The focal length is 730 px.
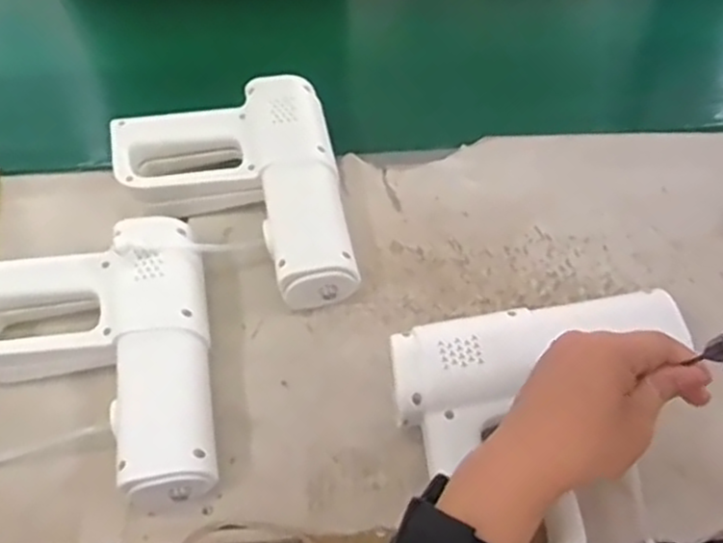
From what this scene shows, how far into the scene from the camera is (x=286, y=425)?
0.546 meters

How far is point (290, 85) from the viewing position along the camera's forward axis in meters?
0.646

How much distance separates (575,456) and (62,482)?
0.374 metres

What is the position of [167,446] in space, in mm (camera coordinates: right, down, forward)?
(-127, 115, 485)

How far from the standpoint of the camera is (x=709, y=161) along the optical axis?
661 millimetres

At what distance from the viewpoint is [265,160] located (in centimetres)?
61.1

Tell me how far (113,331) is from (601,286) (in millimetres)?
387

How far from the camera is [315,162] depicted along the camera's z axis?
23.87 inches

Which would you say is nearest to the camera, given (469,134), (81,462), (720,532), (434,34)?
(720,532)

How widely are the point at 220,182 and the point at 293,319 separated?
13.4 cm

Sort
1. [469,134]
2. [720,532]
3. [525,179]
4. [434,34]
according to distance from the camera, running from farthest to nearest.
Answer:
1. [469,134]
2. [434,34]
3. [525,179]
4. [720,532]

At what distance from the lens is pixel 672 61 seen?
4.119ft

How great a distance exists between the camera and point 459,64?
1.274 metres

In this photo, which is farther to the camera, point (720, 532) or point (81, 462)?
point (81, 462)

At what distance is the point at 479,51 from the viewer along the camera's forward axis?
4.130 feet

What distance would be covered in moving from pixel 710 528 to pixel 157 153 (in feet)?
1.714

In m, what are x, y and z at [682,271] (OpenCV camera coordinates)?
(0.267, -0.001, 0.601)

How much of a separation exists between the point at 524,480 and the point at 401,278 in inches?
10.43

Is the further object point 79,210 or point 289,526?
point 79,210

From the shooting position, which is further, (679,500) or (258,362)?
(258,362)

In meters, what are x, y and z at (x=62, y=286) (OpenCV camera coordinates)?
(-0.232, 0.011, 0.568)

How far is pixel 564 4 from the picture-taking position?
118.8 centimetres

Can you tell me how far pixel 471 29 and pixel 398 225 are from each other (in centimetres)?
72.4
